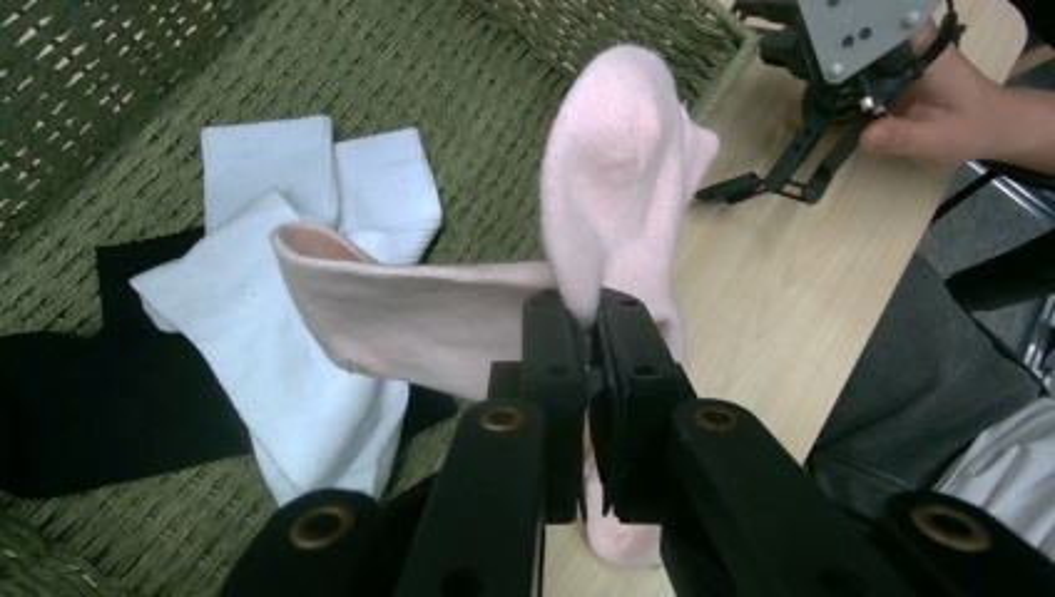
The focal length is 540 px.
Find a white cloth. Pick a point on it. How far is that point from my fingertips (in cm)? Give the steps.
Where the fingertips would meet: at (573, 334), depth: about 11.4 cm
White cloth: at (319, 414), depth: about 26.1 cm
Ahead = object depth - fingertip depth = 26.1 - 11.4 = 14.7 cm
Right of the fingertips: about -11.0 cm
Down from the fingertips: about 4.8 cm
Straight-line distance = sqrt(ahead^2 + right^2 + down^2) = sqrt(14.7^2 + (-11.0)^2 + 4.8^2) = 19.0 cm
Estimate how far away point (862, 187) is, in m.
0.38
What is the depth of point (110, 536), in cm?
26.3
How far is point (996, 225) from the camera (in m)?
1.20
